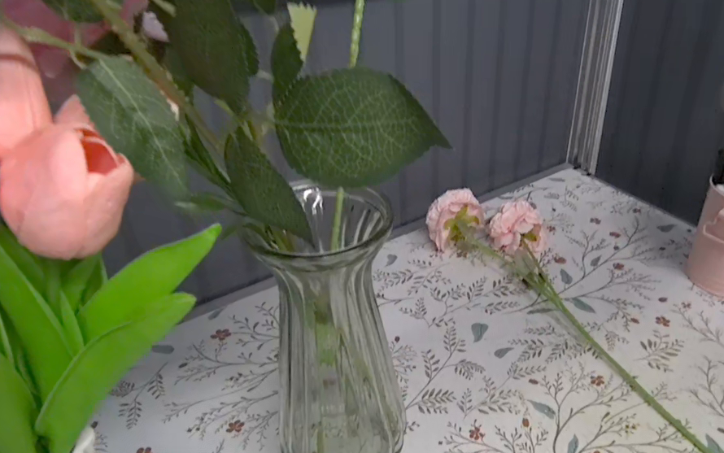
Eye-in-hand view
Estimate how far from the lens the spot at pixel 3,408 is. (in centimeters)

Depth: 22.4 cm.

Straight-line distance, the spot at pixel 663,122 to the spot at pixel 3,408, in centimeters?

The distance is about 84.4 cm.

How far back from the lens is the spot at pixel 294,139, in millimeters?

Estimated at 219 mm.

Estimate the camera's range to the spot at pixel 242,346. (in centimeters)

58.7 cm or so.

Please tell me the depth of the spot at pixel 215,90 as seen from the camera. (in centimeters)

About 22.9 cm from the camera.

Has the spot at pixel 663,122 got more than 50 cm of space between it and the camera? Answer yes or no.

yes

